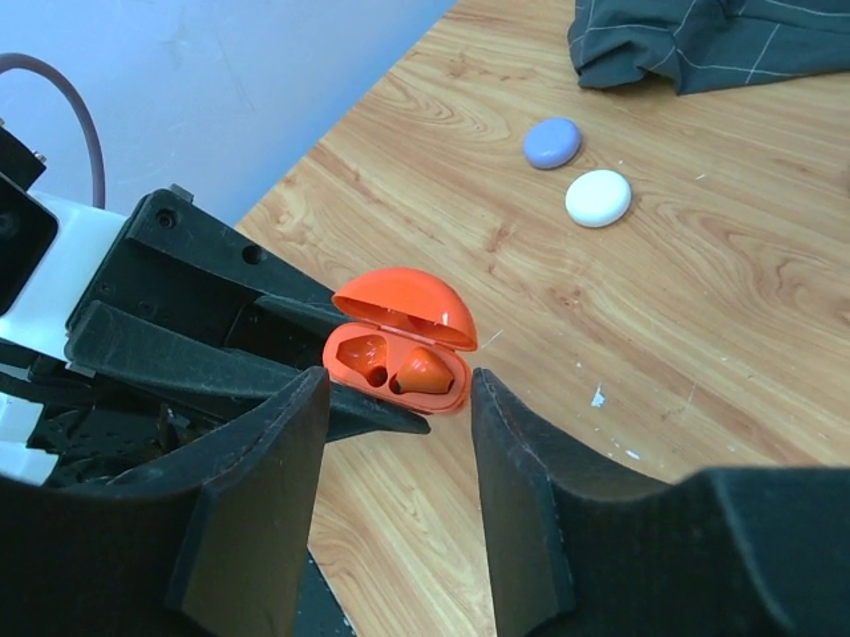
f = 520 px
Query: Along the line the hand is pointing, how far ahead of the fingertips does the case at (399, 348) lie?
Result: Estimated 1.5 centimeters.
